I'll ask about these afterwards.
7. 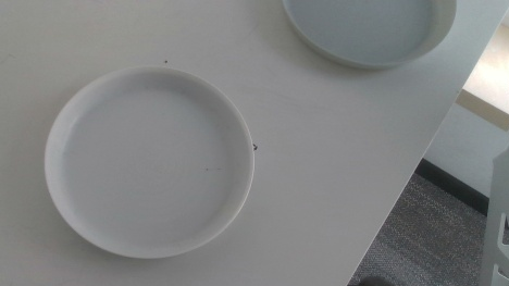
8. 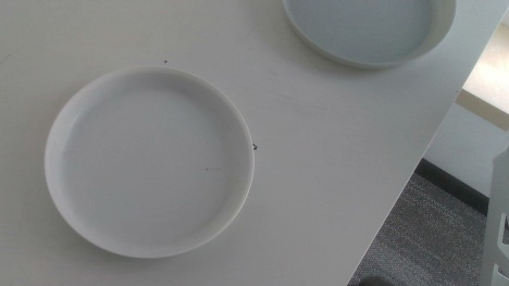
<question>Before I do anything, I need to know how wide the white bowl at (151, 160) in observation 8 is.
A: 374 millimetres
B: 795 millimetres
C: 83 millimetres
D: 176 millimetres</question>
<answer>D</answer>
